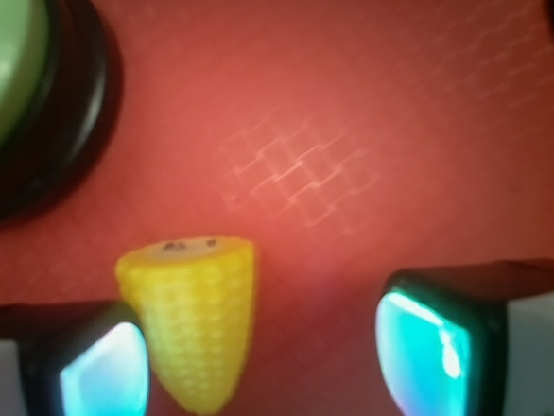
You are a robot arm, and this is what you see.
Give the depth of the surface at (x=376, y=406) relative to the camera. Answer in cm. 8.7
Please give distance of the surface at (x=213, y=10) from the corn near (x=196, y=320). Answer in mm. 89
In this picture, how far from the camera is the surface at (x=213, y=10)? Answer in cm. 9.2
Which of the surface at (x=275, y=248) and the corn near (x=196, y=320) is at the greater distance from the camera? surface at (x=275, y=248)
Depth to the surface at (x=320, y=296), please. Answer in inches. 3.5
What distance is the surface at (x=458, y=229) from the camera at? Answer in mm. 91
